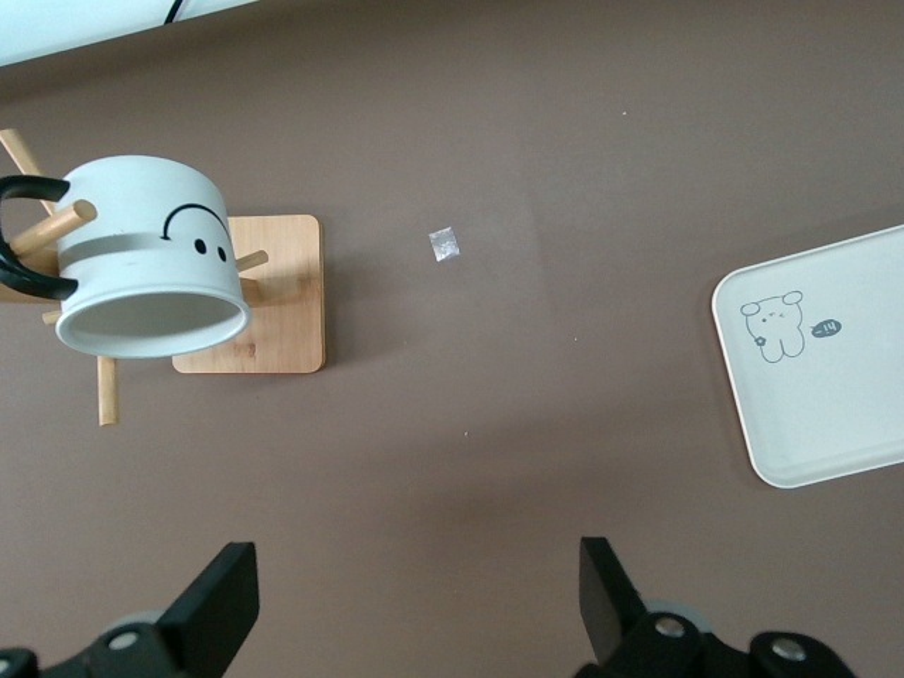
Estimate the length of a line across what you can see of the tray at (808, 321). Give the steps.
Actual span ≈ 22.0 cm
Edges: (803, 251), (858, 470)
Apparent span = √((858 − 803)² + (470 − 251)²) = 226 px
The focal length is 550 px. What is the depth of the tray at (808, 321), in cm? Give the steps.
Depth = focal length × actual span ÷ apparent span = 550 × 22.0 ÷ 226 = 53.5 cm
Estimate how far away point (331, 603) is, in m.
0.573
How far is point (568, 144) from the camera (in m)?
0.538
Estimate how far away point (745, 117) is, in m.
0.524
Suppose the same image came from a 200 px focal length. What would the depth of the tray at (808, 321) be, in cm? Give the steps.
Depth = focal length × actual span ÷ apparent span = 200 × 22.0 ÷ 226 = 19.5 cm
